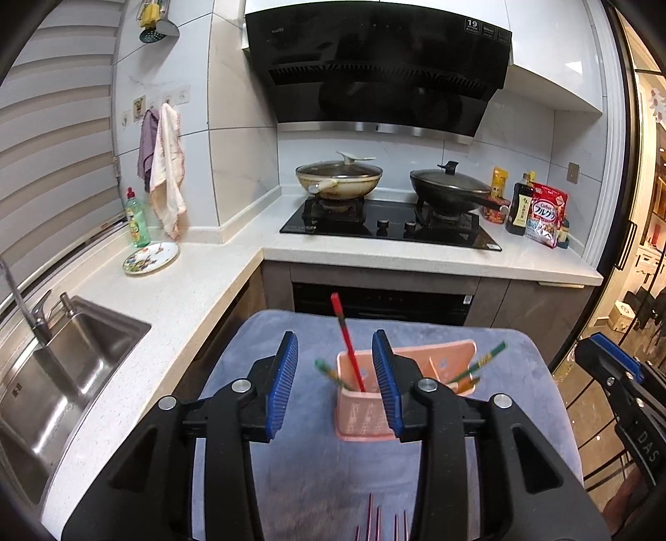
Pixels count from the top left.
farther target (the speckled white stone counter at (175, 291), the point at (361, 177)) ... point at (361, 177)
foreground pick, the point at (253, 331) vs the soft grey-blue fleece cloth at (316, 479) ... soft grey-blue fleece cloth at (316, 479)
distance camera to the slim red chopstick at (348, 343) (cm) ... 28
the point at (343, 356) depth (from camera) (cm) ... 29
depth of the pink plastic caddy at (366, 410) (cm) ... 27
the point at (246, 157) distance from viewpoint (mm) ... 831
